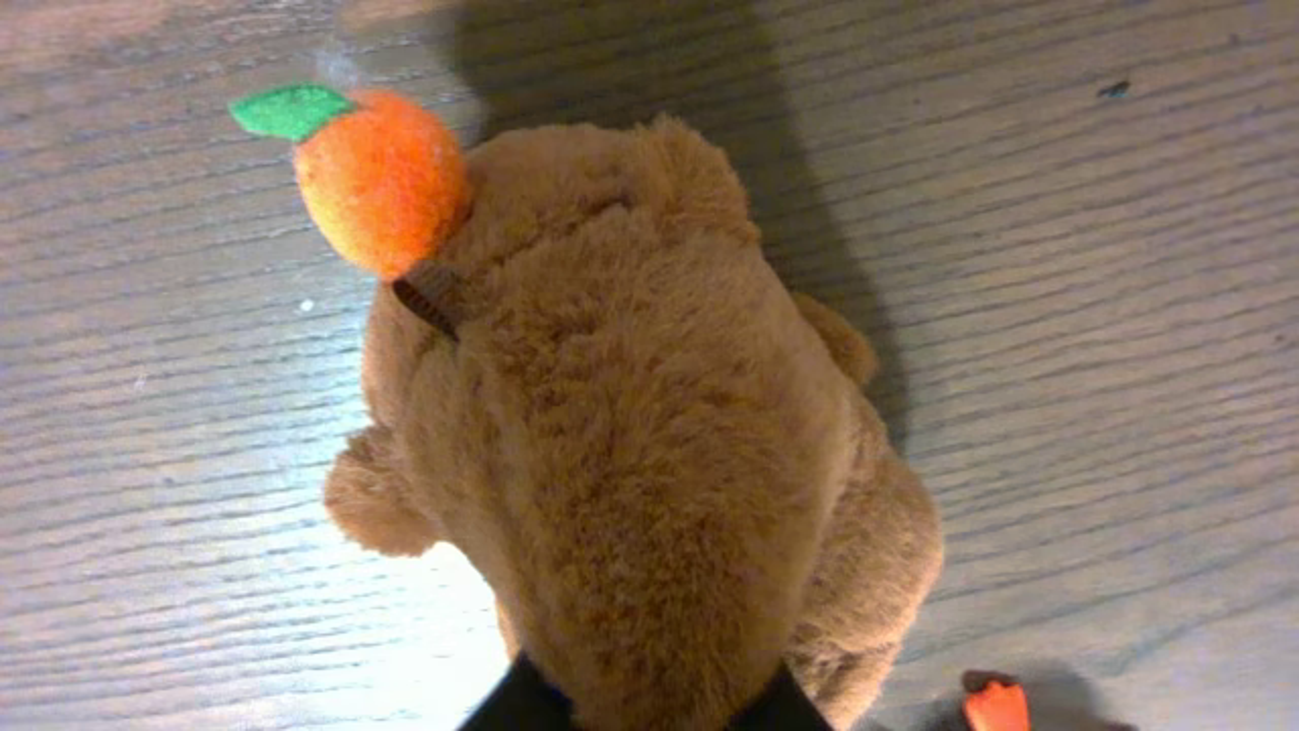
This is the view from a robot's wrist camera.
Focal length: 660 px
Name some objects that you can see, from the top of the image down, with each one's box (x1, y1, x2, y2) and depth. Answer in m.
- small orange object: [231, 85, 469, 280], 0.081 m
- brown plush toy: [325, 120, 940, 729], 0.074 m

